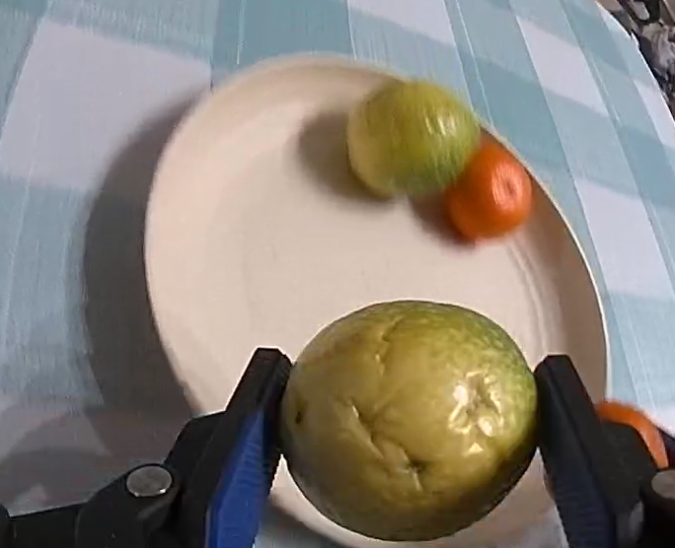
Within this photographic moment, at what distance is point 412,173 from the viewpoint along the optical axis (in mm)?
226

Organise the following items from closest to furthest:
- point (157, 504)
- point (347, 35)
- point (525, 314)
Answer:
point (157, 504), point (525, 314), point (347, 35)

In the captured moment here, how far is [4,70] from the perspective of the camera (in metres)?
0.193

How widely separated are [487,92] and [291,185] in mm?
168

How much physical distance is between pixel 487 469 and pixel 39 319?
138mm

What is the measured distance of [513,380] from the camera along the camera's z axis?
10.3 centimetres

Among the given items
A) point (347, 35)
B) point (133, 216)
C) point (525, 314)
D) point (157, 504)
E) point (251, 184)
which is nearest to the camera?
point (157, 504)

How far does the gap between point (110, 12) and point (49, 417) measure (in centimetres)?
16.6

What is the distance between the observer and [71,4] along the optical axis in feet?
0.720

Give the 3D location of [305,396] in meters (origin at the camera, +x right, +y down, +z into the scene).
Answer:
(-0.006, 0.020, 0.100)

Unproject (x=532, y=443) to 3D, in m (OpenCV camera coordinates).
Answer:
(0.034, 0.031, 0.103)

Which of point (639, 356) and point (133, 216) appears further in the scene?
point (639, 356)

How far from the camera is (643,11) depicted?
1.902 metres

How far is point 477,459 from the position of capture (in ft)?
0.310

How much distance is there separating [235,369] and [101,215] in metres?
0.068

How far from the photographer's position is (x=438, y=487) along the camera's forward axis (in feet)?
0.306

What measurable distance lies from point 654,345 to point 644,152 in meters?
0.182

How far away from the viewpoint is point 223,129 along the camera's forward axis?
0.211m

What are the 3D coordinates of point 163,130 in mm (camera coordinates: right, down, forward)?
(-67, -53, 219)

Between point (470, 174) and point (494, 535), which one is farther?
point (470, 174)

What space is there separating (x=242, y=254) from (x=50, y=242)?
66 millimetres

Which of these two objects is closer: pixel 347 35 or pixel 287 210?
pixel 287 210

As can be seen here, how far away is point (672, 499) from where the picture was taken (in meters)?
0.070
